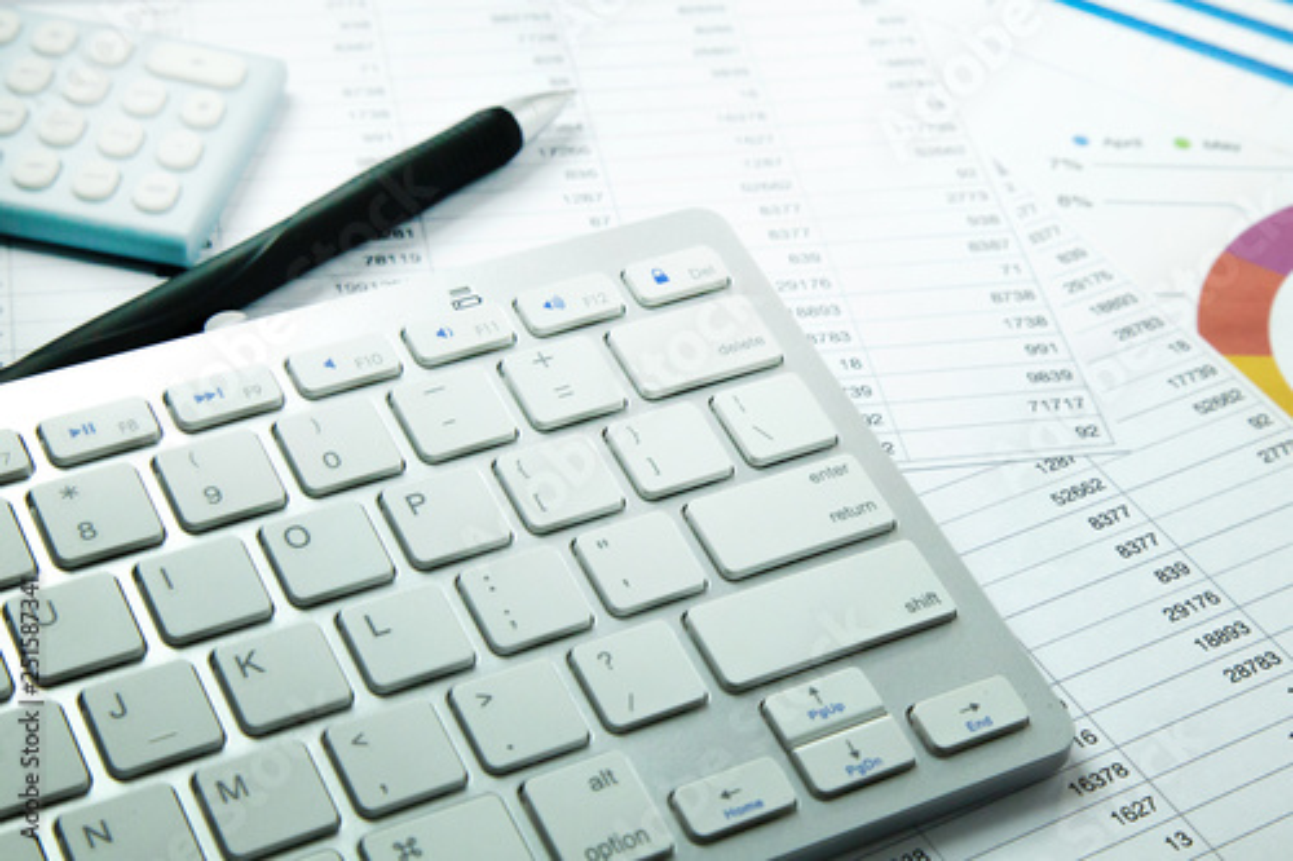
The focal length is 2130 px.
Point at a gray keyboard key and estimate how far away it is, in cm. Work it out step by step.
Location: (280, 678)
Opposite edges: (221, 681), (345, 678)
Span in the image = √((345 − 221)² + (681 − 678)²) = 124 px
True span ≈ 1.6 cm
Distance = focal length × true span / span in the image = 2130 × 1.6 / 124 = 27.5 cm
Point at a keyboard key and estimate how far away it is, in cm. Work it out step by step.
Location: (818, 614)
Opposite edges: (702, 647), (940, 583)
Span in the image = √((940 − 702)² + (647 − 583)²) = 246 px
True span ≈ 3.4 cm
Distance = focal length × true span / span in the image = 2130 × 3.4 / 246 = 29.4 cm
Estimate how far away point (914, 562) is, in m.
0.300
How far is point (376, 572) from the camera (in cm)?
28.7
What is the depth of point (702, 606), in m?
0.290
